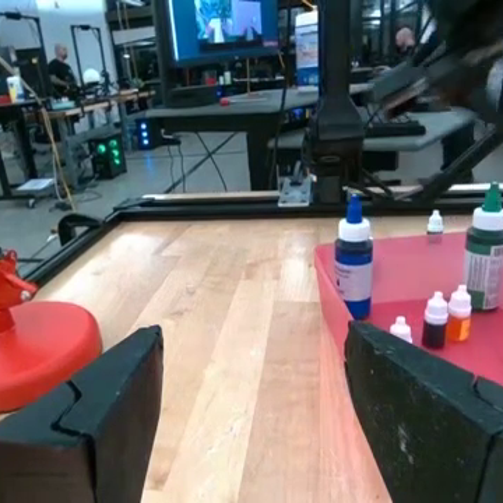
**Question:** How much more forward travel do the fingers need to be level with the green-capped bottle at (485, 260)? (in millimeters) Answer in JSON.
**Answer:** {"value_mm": 275}

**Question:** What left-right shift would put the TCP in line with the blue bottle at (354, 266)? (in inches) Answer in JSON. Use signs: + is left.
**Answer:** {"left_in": -4.8}

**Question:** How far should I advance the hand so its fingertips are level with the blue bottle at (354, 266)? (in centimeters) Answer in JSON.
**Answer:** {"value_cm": 28.8}

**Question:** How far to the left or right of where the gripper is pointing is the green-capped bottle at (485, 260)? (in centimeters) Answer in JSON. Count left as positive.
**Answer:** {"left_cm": -23.2}

